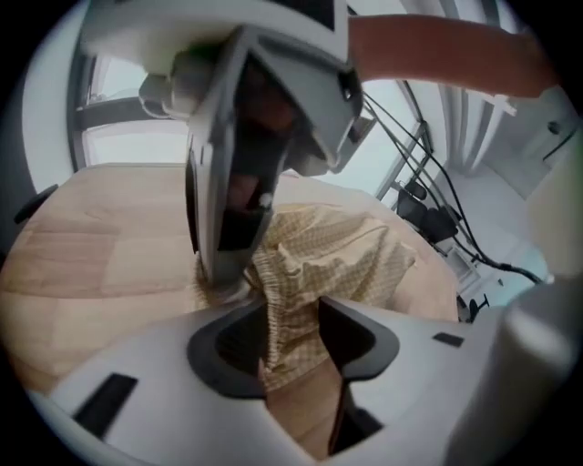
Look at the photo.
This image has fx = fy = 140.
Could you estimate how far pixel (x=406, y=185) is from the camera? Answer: about 128.8 centimeters
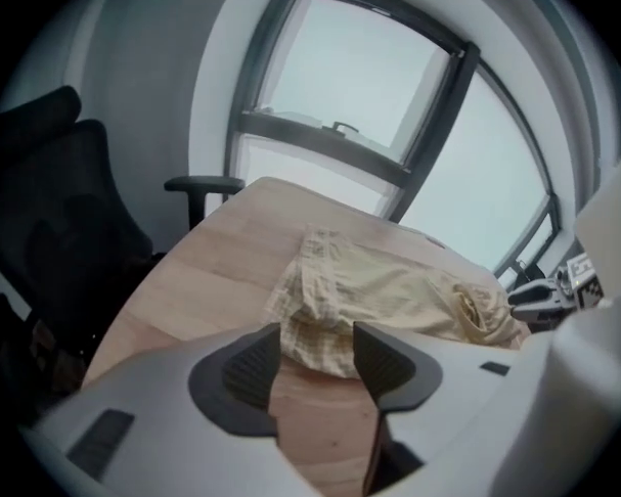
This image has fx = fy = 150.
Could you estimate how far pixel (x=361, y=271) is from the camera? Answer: about 23.3 centimeters
